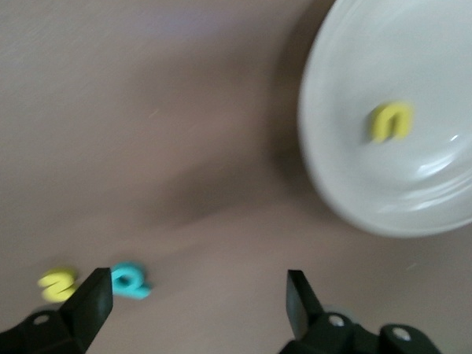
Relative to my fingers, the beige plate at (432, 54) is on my right.
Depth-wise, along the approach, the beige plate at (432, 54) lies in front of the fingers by 4 cm.
